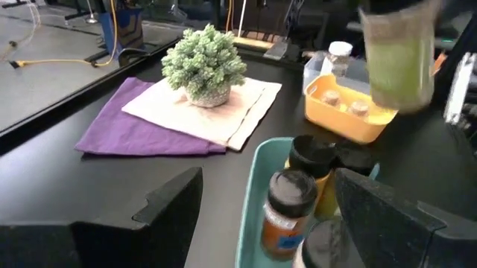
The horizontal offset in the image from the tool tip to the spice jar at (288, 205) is 3 centimetres to the right.
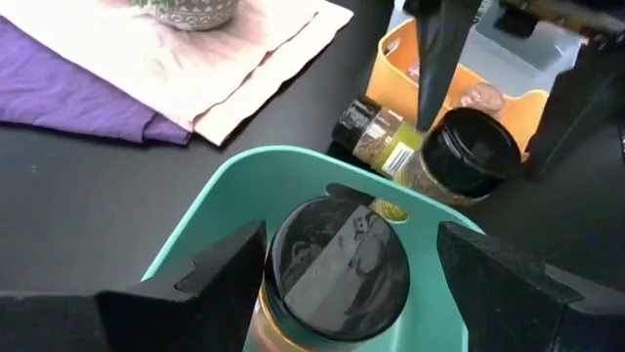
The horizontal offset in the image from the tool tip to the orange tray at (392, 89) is 5 centimetres to the right.
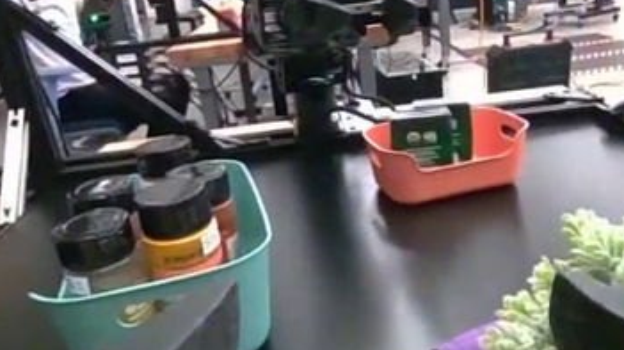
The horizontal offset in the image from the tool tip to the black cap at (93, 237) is 15 centimetres to the left.
